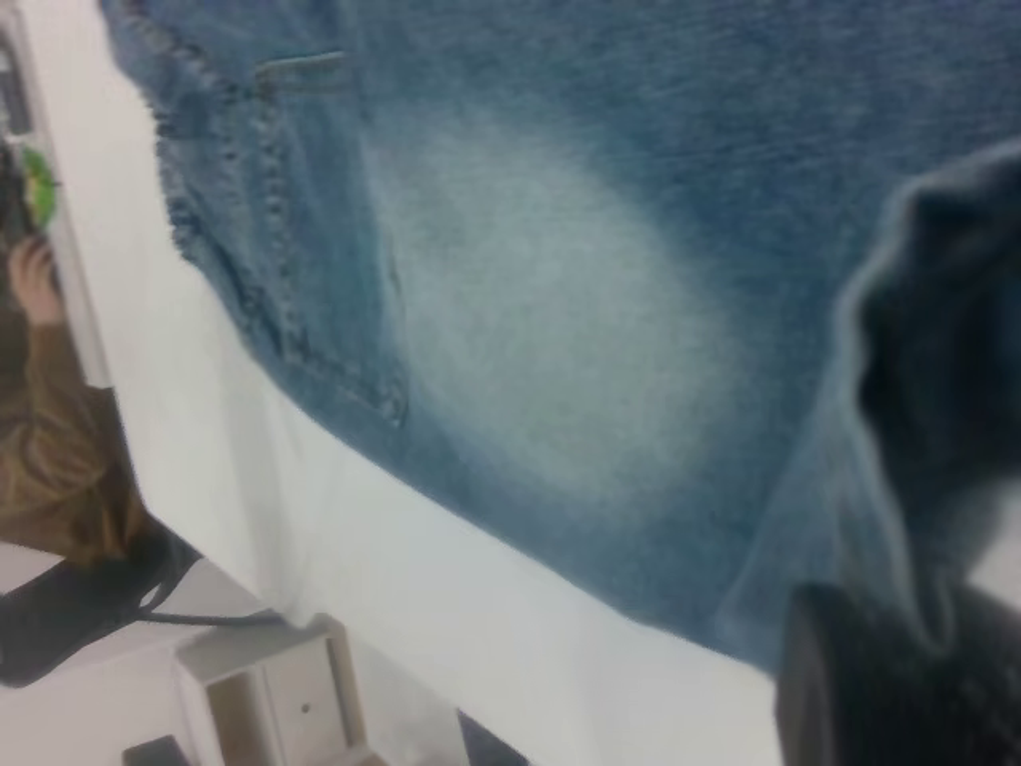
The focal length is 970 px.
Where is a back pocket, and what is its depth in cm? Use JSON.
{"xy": [335, 294], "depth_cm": 35.1}
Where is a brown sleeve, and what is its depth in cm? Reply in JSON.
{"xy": [55, 454], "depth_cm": 152.8}
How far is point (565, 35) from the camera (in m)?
0.198
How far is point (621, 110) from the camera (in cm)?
19.5
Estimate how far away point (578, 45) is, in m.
0.197
